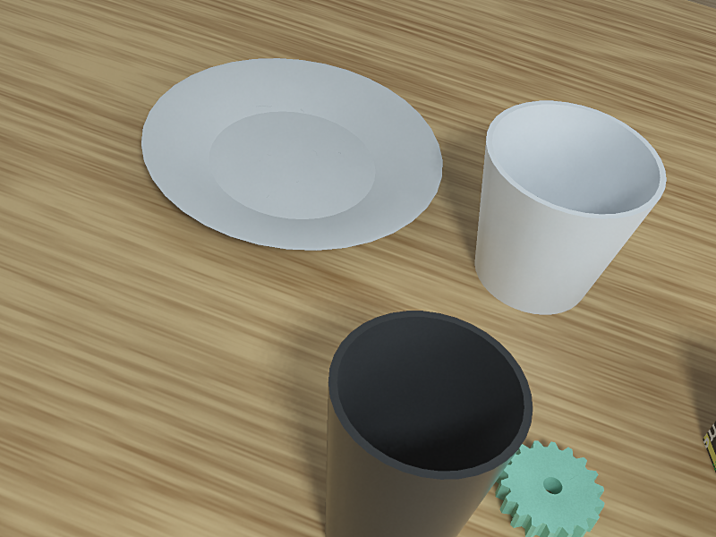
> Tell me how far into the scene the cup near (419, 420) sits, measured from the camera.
0.374 meters from the camera.
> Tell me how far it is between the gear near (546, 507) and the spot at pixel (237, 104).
About 0.305 meters apart.
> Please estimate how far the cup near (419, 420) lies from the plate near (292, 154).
They're about 0.225 meters apart.
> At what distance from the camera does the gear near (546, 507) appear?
It's 0.397 meters away.
